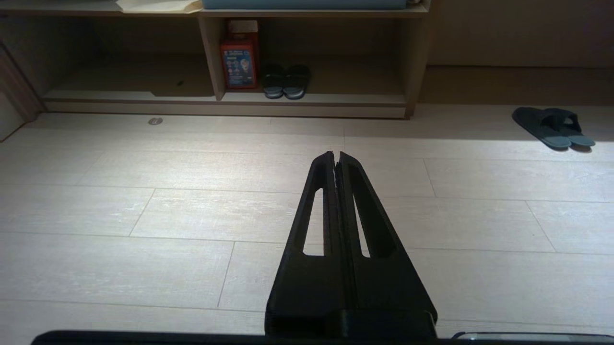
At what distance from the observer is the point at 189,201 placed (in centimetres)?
99.5

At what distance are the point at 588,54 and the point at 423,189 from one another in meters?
1.377

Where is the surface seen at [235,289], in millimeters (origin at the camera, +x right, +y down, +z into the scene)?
(-181, 289, 783)

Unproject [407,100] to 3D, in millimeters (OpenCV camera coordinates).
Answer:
(408, -303, 1268)

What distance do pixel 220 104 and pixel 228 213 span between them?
1.838 ft

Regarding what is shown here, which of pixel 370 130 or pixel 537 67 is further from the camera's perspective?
pixel 537 67

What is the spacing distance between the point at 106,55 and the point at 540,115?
2096mm

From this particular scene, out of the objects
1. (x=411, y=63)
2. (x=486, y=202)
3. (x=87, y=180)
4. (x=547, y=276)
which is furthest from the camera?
(x=411, y=63)

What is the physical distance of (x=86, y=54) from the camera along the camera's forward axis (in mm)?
1592

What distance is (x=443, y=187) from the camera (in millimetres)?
1036

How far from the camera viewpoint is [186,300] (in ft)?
2.490

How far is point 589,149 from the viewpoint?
116.3cm

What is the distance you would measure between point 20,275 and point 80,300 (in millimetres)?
204

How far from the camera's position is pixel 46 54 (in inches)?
53.71

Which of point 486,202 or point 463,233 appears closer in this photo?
point 463,233

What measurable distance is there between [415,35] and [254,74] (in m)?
0.661

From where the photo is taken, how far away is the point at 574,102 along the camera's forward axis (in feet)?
4.578

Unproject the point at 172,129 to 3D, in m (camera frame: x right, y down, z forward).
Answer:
(-0.559, -0.187, 1.284)

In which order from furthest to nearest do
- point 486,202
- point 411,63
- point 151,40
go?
point 151,40, point 411,63, point 486,202

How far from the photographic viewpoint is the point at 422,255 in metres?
0.850

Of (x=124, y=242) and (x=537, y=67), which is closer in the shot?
(x=124, y=242)

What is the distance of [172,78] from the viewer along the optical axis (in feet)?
4.791

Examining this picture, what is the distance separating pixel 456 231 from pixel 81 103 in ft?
5.121
